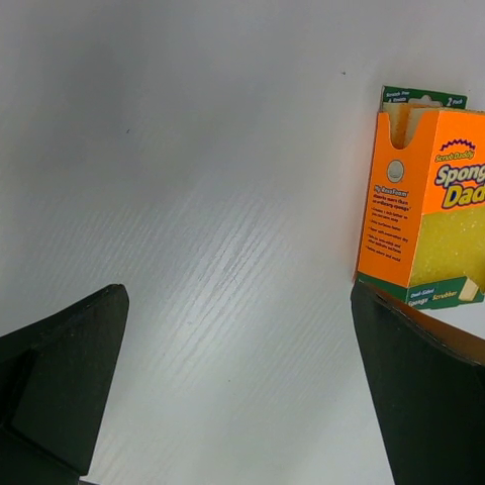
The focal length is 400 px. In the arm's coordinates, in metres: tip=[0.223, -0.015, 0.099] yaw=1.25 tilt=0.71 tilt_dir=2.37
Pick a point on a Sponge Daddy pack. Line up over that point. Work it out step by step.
Sponge Daddy pack: at (447, 161)
Where the gripper would land: (187, 242)
Offset right in the image ≈ 0.133 m
Offset up in the image ≈ 0.045 m
Image right, in the arm's axes = (cos(yaw), sin(yaw)) = (cos(1.25), sin(1.25)) = (0.315, 0.949)
Image up, in the arm's axes = (-sin(yaw), cos(yaw)) = (-0.949, 0.315)
Move = offset right * image right + offset up * image up = 0.133 * (0.315, 0.949) + 0.045 * (-0.949, 0.315) = (-0.001, 0.140) m
Goal = tip + move = (0.223, -0.015) + (-0.001, 0.140) = (0.222, 0.125) m
Length of the move = sqrt((-0.001)^2 + 0.140^2) = 0.140 m
Lined up to begin with (within 0.02 m)? 0.140 >= 0.02, so no
